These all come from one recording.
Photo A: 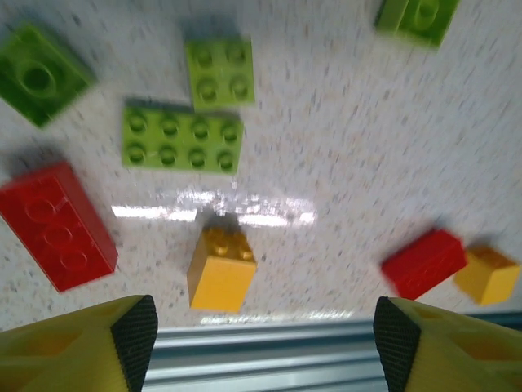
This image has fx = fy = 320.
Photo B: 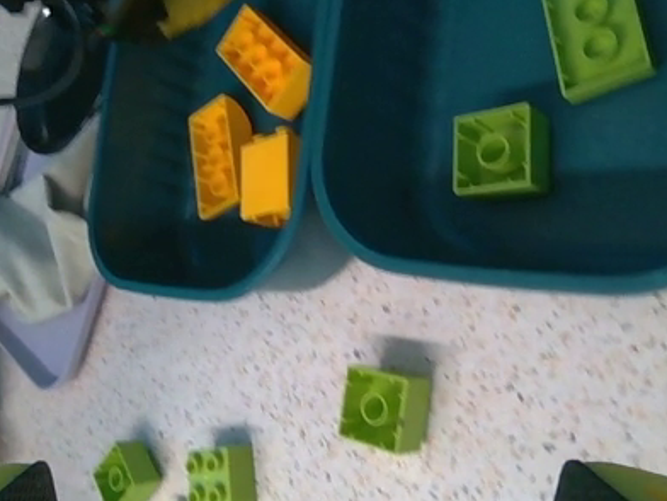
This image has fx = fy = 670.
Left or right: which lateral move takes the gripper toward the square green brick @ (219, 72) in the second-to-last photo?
Left

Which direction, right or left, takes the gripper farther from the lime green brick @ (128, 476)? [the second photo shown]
Right

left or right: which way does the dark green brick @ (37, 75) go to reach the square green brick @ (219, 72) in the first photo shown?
Right

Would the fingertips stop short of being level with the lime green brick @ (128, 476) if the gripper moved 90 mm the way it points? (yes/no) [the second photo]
Yes

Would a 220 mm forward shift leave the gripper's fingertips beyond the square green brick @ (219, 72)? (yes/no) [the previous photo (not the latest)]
Yes

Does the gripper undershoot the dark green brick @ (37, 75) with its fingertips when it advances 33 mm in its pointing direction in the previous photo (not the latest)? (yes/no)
Yes

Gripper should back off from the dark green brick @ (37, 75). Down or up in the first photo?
Down

